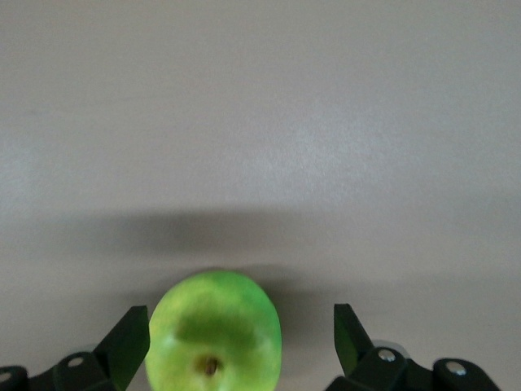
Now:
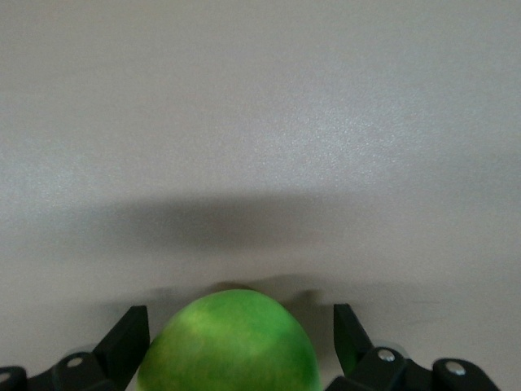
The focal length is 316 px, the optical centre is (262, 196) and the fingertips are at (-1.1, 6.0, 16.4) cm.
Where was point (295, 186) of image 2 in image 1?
[281, 203]
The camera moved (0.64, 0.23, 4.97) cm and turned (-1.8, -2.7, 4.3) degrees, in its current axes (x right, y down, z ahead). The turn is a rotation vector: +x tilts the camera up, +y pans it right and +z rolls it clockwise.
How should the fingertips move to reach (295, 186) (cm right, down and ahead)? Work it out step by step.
Same point in image 1: (281, 203)
Lens distortion: small
Without the rotation = (281, 203) rotated by (1.8, 2.7, -4.3) degrees = (296, 191)
Parallax in y = 191 - 186 = 5 px, too small to triangulate
Estimated depth ≈ 17.0 cm
Right of the camera = (x - centre x) · depth / focal length = (295 - 262) · 17.0 / 316 = 1.8 cm
Down from the camera = (y - centre y) · depth / focal length = (186 - 196) · 17.0 / 316 = -0.5 cm
Offset = (right, down, depth) - fingertips = (1.8, -0.5, 17.0) - (-1.1, 6.0, 16.4) = (2.9, -6.5, 0.6) cm
Between the fingers? no
